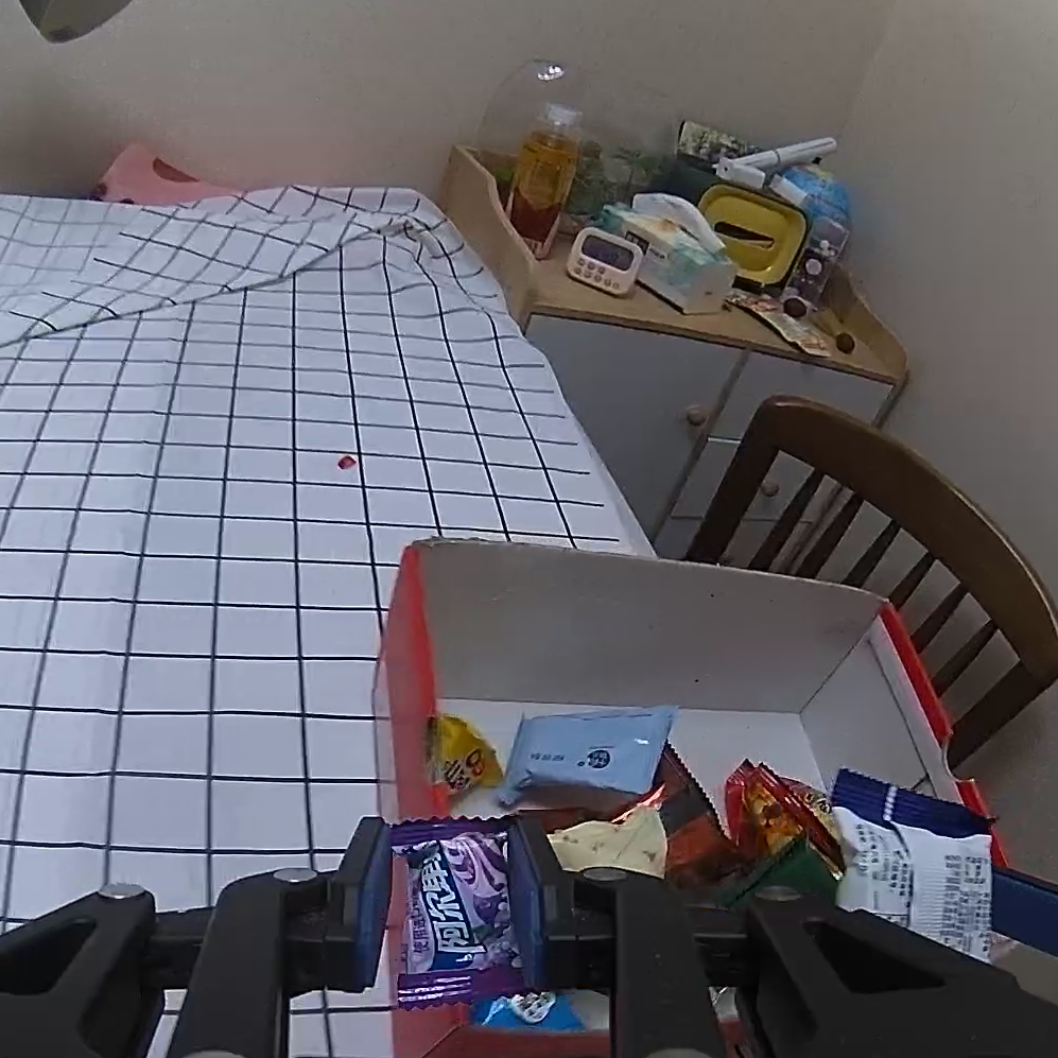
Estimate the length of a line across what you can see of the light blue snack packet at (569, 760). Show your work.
Real size: about 7.6 cm
Edges: (507, 765), (661, 755)
Size in pixels = sqrt((661 - 507)^2 + (765 - 755)^2) = 154 px
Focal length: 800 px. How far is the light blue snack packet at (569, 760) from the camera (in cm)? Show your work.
Depth = focal length * real size / size in pixels = 800 * 7.6 / 154 = 39.5 cm
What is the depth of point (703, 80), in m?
0.866
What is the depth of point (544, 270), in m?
0.827
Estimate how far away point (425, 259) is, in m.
0.771
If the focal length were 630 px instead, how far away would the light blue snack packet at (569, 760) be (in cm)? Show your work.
Depth = focal length * real size / size in pixels = 630 * 7.6 / 154 = 31.1 cm
